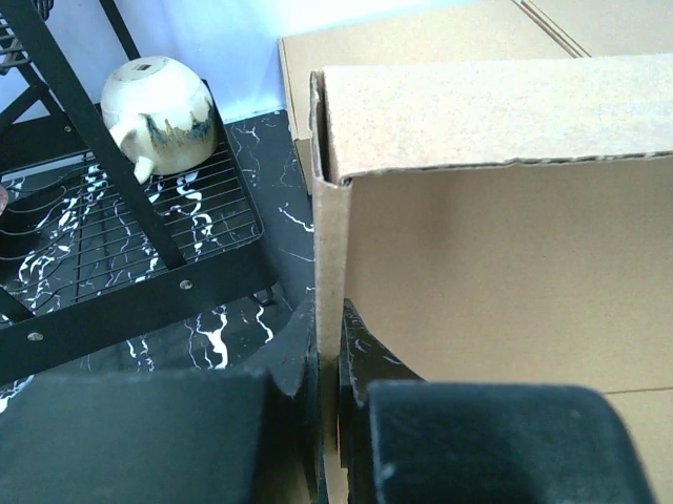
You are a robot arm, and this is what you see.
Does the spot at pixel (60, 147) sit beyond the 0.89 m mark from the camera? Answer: no
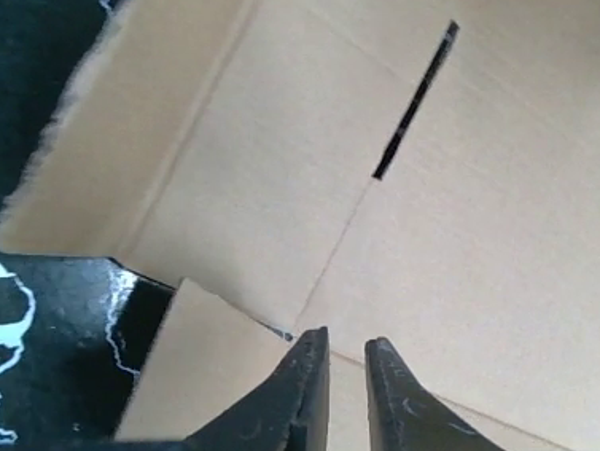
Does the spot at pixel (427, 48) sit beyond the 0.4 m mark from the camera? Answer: no
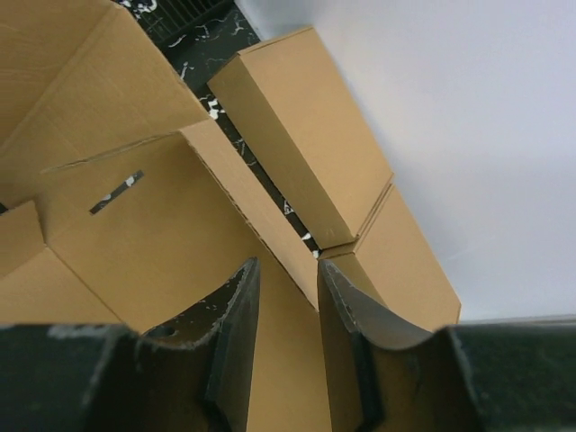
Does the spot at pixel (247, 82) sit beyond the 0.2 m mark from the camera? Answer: yes
